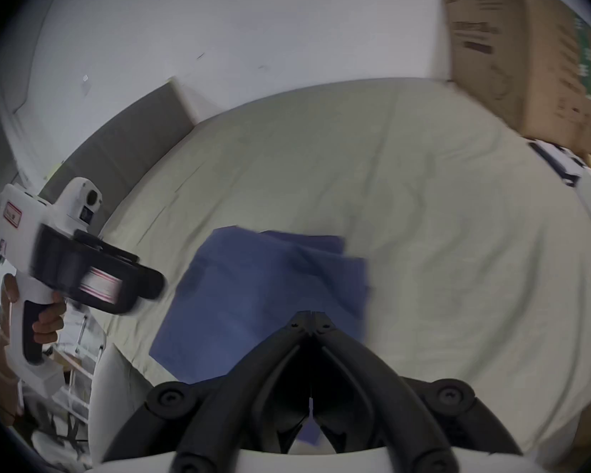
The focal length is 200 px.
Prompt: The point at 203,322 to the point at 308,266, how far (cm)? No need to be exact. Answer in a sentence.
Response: From the point at 203,322 to the point at 308,266 it is 14 cm.

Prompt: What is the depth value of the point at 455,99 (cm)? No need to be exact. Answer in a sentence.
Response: The estimated depth of the point at 455,99 from the camera is 42 cm.

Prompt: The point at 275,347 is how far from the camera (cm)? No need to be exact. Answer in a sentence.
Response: The camera is separated from the point at 275,347 by 7 cm.

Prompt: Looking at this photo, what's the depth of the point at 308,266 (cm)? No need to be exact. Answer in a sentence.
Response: The estimated depth of the point at 308,266 from the camera is 22 cm.

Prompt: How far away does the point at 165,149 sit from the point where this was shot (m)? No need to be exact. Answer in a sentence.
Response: The camera is separated from the point at 165,149 by 0.91 m.

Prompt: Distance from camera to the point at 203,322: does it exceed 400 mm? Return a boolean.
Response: False

